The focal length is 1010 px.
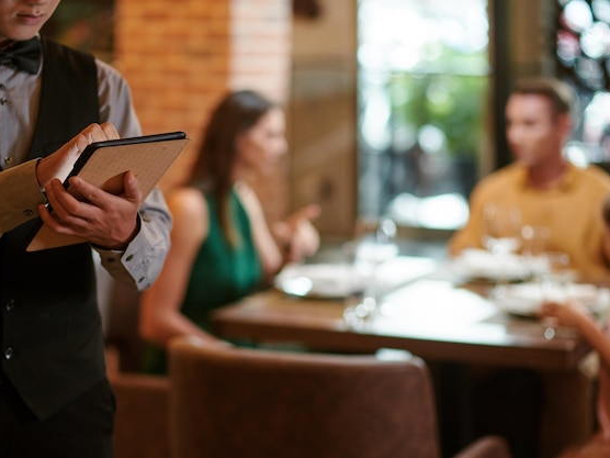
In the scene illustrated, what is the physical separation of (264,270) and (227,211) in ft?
1.27

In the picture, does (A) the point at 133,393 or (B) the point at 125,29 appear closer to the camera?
(A) the point at 133,393

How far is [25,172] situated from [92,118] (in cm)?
18

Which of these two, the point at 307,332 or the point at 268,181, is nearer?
the point at 307,332

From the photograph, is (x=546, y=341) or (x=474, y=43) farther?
(x=474, y=43)

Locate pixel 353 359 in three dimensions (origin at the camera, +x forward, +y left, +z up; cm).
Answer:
(215, -10, -28)

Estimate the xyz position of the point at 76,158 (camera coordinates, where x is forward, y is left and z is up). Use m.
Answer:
(1.24, 0.28, 0.09)

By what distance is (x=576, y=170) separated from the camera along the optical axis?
4059 mm

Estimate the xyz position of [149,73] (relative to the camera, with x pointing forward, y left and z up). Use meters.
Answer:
(4.50, 0.69, 0.69)

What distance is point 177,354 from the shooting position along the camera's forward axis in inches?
89.5

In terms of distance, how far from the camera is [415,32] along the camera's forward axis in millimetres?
5633

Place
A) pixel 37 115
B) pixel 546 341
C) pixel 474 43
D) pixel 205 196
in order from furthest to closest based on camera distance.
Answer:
pixel 474 43 → pixel 205 196 → pixel 546 341 → pixel 37 115

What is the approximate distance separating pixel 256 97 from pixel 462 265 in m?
0.92

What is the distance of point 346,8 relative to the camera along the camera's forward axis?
563 centimetres

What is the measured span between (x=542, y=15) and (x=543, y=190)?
146 cm

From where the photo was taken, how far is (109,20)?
16.5 feet

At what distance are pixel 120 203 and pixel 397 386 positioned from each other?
1.05 metres

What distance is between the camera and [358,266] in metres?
3.33

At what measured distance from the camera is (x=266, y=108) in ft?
10.8

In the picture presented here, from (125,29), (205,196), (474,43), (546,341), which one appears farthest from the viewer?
(474,43)

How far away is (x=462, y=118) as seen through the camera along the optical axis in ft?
18.2

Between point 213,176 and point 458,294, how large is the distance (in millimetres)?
873

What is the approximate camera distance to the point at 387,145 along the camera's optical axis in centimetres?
575
